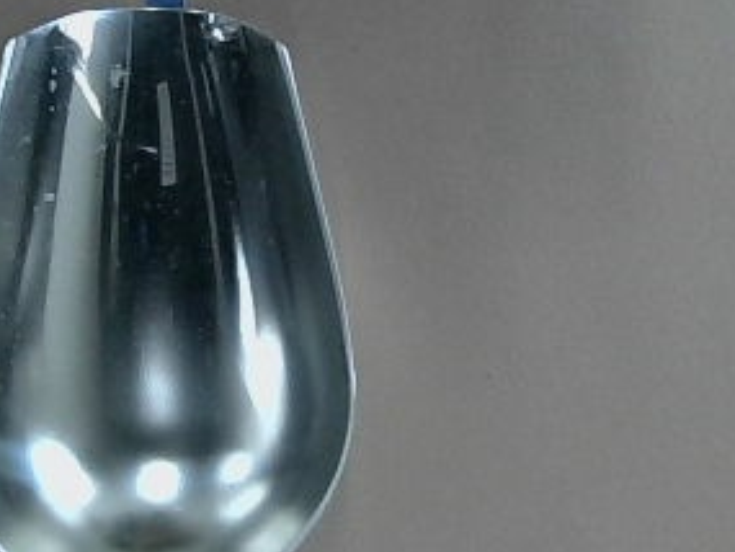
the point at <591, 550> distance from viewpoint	332 mm
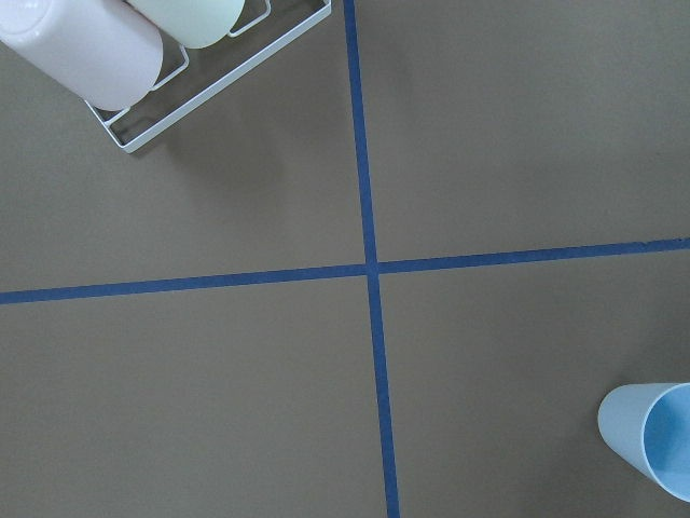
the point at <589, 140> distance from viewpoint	438 mm
